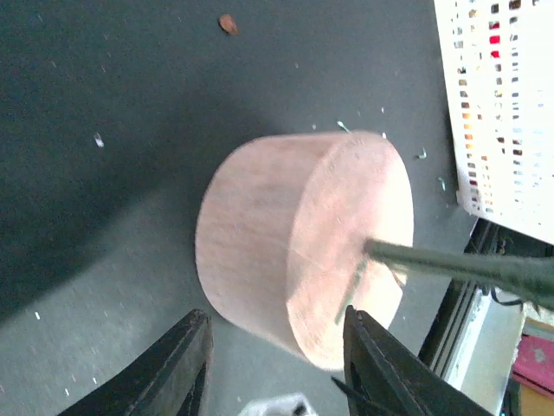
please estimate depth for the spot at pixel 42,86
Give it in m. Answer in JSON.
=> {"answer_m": 0.095}
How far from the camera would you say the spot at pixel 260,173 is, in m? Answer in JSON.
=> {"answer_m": 0.122}
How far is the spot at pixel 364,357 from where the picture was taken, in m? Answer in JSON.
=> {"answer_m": 0.074}
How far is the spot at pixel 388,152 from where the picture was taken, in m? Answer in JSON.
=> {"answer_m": 0.141}
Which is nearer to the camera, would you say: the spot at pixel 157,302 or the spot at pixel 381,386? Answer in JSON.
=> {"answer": "spot at pixel 381,386"}
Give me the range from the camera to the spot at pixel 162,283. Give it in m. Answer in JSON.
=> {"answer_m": 0.127}
